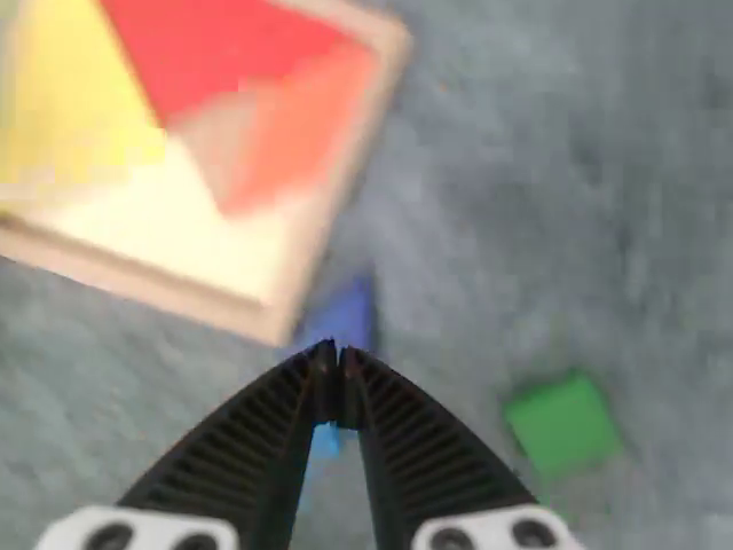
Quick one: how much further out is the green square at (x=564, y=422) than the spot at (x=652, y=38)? 3.1 centimetres
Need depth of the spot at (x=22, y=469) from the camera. 21.2 centimetres
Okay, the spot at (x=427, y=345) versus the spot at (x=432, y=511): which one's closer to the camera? The spot at (x=432, y=511)
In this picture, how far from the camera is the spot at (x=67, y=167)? 17.4 centimetres
